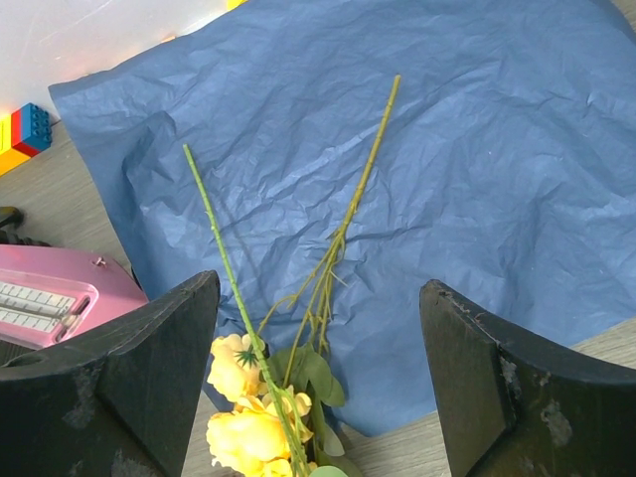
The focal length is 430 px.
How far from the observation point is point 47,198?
1.982ft

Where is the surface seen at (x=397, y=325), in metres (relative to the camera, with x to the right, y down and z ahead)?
(0.068, 0.075, 0.370)

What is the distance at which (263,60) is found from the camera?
52.0cm

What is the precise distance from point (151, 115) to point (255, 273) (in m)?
0.230

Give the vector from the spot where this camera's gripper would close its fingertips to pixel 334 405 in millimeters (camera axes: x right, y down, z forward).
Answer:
(14, 118, 197)

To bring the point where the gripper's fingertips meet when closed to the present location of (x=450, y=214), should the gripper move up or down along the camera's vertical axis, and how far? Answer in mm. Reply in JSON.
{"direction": "up", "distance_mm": 39}

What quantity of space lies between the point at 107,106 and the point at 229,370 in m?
0.328

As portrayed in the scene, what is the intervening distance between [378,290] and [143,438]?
30.8 cm

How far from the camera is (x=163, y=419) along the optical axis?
0.104 m

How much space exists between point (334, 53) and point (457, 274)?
0.293 metres

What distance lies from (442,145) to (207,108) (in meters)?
0.281

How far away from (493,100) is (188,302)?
37.0 cm

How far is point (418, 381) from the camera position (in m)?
0.336

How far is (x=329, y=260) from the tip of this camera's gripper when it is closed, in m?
0.254

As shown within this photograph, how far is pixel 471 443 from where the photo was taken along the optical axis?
9.9 centimetres

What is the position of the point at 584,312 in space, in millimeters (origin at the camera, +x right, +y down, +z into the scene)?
(193, 54, 304)

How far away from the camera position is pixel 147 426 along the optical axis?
95 mm

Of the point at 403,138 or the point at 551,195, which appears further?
the point at 403,138

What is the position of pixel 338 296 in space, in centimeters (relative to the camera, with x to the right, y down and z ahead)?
(1.9, 5.4, 40.0)

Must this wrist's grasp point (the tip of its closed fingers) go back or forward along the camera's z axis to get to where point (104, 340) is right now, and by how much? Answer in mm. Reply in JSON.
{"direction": "back", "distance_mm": 59}

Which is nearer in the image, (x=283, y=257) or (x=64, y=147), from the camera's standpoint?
(x=283, y=257)

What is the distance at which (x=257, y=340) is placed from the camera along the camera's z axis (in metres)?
0.386

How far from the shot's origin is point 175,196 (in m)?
0.465

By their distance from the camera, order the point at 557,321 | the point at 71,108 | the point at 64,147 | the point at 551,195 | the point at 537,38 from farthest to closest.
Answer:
the point at 64,147
the point at 71,108
the point at 537,38
the point at 551,195
the point at 557,321

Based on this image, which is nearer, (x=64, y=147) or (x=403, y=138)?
(x=403, y=138)

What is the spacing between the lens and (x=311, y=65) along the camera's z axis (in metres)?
0.496

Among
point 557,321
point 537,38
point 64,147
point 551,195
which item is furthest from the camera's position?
point 64,147
